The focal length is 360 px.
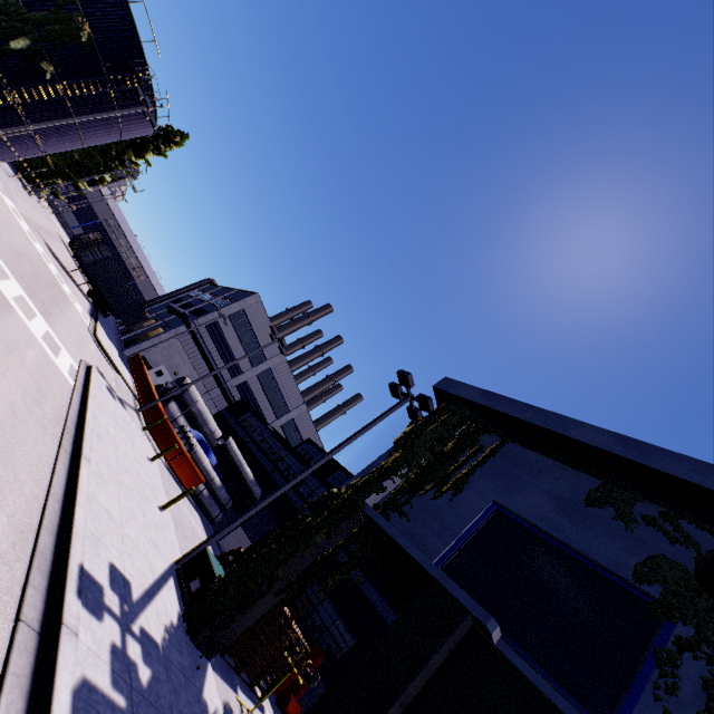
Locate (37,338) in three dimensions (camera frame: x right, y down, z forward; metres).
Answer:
(-10.18, -0.59, 11.38)

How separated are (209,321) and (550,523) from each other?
1432 inches

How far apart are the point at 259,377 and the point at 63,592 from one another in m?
40.4

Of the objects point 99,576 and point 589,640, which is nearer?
point 99,576

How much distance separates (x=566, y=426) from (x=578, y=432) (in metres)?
0.34

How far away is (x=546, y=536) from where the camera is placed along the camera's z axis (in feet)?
28.1

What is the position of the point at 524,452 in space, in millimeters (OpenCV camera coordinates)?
(5115, 2906, 10875)

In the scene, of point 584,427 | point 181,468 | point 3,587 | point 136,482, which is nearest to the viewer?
point 3,587

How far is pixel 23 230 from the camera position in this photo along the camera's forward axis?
21.1 metres

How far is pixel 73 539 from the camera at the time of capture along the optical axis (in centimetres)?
580

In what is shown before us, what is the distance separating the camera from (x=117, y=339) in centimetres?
3856

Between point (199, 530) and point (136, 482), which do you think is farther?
point (199, 530)

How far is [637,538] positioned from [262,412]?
42.1 metres

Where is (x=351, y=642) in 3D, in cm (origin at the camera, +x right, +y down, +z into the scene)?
(-23, 1280, 1603)

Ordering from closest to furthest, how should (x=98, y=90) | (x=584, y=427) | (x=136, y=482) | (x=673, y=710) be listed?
(x=673, y=710), (x=584, y=427), (x=136, y=482), (x=98, y=90)

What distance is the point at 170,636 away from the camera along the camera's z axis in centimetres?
731

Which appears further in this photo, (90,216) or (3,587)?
(90,216)

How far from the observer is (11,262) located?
13.8 metres

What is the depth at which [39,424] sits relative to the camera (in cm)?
789

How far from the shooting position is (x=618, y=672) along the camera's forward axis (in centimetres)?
623

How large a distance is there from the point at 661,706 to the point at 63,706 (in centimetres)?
834

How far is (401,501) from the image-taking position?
1038 centimetres

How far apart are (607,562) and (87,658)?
30.6 ft
